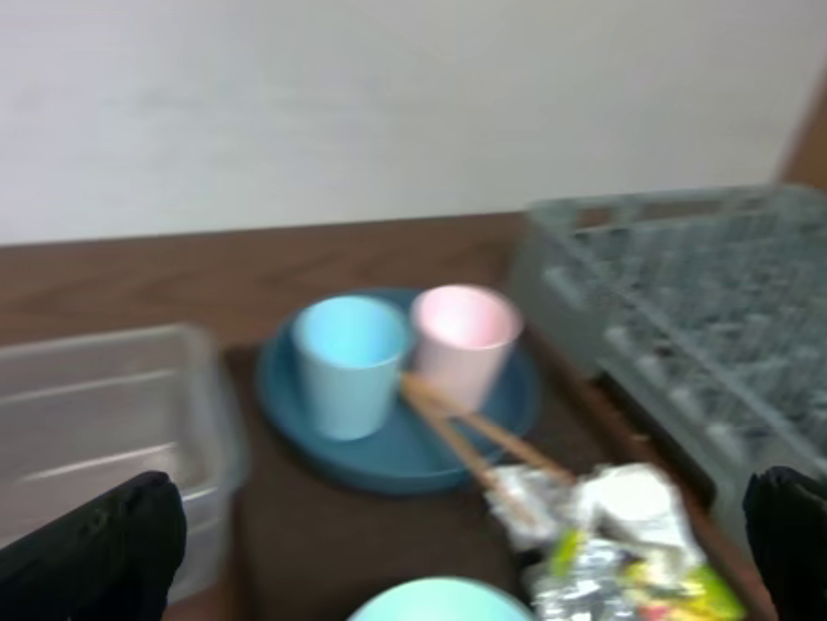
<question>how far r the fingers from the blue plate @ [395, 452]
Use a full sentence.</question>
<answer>Measured at the fingertips, my distance to the blue plate @ [395, 452] is 359 mm.</answer>
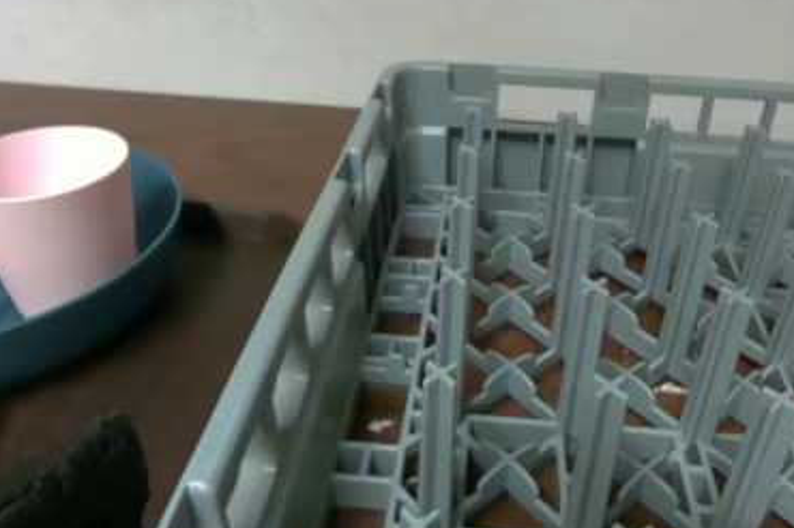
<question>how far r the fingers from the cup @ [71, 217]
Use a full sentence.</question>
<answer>Measured at the fingertips, my distance to the cup @ [71, 217] is 280 mm.</answer>
